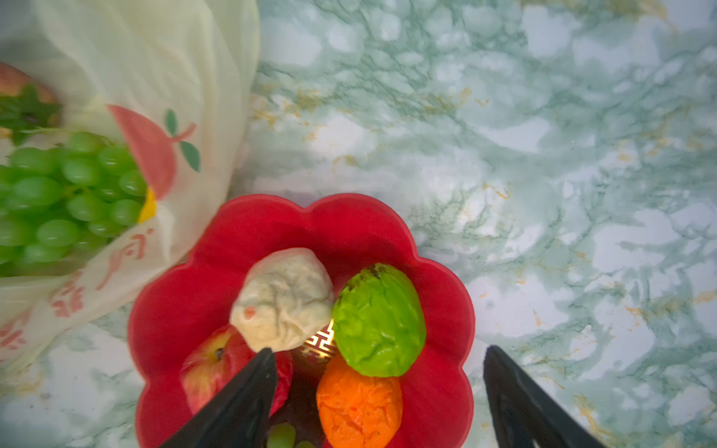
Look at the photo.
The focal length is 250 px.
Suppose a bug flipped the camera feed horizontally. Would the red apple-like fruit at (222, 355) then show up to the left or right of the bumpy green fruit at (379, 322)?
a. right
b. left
a.

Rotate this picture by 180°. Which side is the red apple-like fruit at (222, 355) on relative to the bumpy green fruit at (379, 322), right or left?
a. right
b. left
a.

